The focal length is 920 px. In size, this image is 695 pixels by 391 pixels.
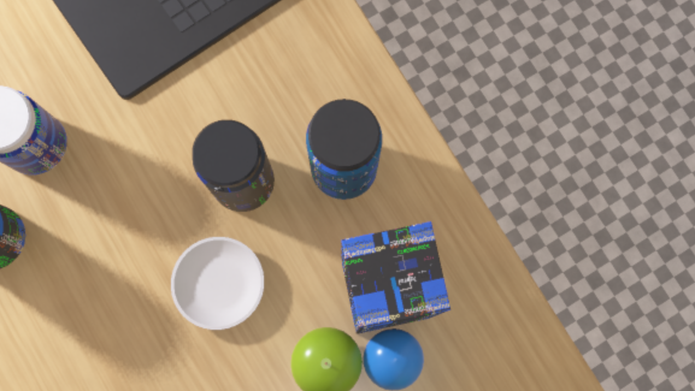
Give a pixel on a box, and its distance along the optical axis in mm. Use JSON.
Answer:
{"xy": [394, 277], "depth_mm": 713}

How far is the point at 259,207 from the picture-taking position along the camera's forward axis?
914 mm

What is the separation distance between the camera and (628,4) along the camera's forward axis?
6.081ft

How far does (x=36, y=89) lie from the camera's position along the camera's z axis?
3.059ft

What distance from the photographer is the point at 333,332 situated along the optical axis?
2.777 feet

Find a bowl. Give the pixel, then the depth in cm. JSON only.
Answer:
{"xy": [217, 283], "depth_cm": 89.7}

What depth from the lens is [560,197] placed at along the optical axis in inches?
70.29

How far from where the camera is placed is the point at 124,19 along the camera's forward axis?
0.933 meters

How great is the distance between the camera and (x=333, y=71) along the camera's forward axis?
3.075ft

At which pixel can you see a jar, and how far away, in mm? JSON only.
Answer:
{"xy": [343, 148], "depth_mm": 772}

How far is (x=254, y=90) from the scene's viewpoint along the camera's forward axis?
0.934 meters
